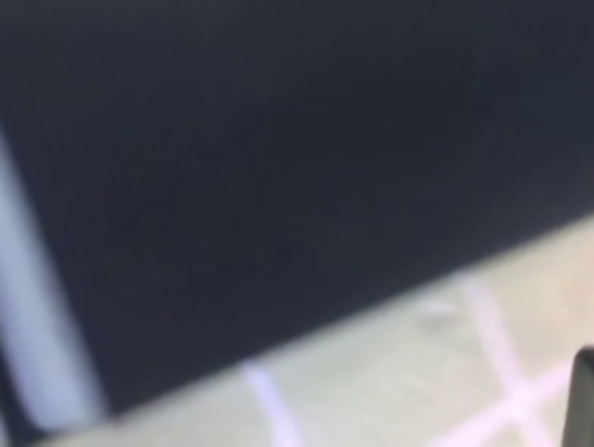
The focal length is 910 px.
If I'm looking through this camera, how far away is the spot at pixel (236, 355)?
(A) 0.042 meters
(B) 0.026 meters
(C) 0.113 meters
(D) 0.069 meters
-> C
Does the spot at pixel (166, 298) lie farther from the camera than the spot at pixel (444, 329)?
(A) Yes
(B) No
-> B
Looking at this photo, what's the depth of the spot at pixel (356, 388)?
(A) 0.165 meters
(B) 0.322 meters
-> A
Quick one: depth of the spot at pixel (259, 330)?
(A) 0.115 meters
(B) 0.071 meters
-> A
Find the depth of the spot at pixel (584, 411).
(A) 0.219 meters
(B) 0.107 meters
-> B
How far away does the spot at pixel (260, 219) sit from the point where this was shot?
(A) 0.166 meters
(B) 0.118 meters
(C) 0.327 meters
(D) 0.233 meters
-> B
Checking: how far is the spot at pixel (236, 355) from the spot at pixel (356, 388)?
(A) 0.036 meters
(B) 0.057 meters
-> B
